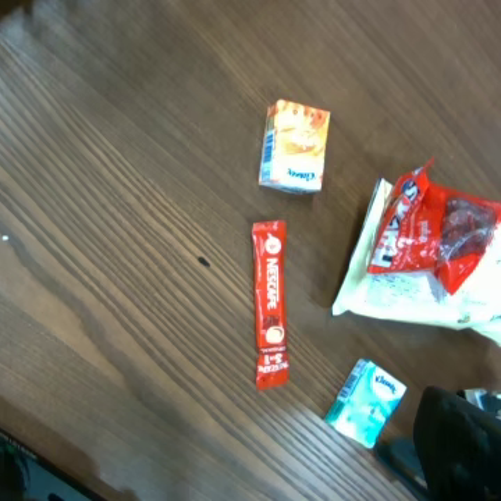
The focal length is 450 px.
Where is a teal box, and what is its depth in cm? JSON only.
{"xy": [373, 391], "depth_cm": 44.3}
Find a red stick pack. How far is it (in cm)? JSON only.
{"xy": [267, 231], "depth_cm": 41.3}
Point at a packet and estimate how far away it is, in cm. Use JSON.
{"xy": [295, 134], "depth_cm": 39.7}
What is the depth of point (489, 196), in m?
0.502
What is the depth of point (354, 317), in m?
0.456
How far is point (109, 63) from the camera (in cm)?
37.5
